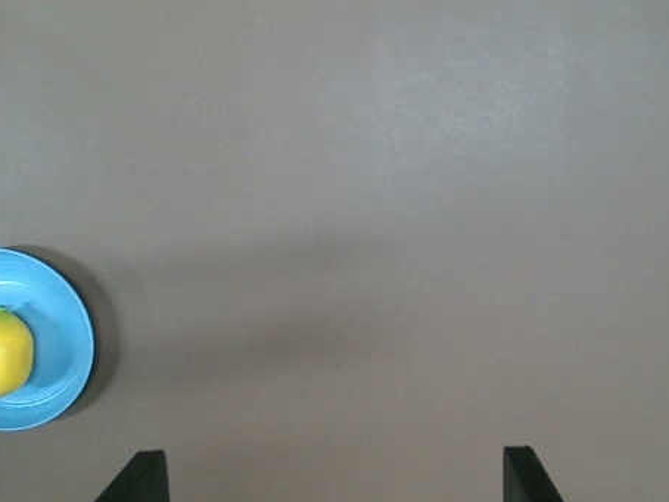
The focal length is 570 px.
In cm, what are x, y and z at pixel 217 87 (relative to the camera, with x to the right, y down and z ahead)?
(-11.8, -16.7, 58.9)

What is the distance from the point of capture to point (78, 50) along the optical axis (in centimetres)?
59.3

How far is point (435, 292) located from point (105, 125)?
0.39m

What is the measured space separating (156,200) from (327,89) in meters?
0.21

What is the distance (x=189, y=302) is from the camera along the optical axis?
2.046 ft

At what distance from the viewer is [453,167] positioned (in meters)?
0.58

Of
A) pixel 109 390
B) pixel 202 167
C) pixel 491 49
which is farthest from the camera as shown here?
pixel 109 390

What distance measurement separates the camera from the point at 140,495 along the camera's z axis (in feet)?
0.44

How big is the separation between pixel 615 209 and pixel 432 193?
0.637 feet

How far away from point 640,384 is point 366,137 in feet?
1.32

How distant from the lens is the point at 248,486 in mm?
650

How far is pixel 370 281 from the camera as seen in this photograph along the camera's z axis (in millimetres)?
607

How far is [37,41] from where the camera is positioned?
59.5 centimetres

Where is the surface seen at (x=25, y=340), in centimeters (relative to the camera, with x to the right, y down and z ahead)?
(-31.5, 9.2, 60.4)

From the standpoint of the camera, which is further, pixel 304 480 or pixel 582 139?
pixel 304 480

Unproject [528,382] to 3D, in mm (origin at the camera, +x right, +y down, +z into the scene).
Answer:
(213, 144, 612)

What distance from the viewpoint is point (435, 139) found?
58.2 centimetres

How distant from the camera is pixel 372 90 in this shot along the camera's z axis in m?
0.58

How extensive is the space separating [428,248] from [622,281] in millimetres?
213

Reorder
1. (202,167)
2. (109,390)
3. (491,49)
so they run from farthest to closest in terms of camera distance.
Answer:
(109,390) → (202,167) → (491,49)

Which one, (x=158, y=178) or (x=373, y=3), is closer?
(x=373, y=3)

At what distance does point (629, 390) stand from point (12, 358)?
64.8 cm

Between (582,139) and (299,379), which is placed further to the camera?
(299,379)
